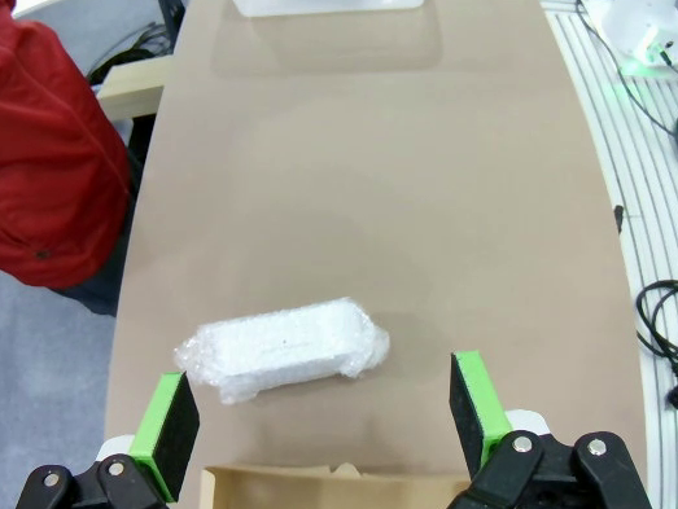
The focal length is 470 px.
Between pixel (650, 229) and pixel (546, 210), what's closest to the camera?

Pixel (546, 210)

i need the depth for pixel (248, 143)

58.5 cm

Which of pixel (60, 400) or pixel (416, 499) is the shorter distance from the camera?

Pixel (416, 499)

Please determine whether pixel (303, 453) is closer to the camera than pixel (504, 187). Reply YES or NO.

YES

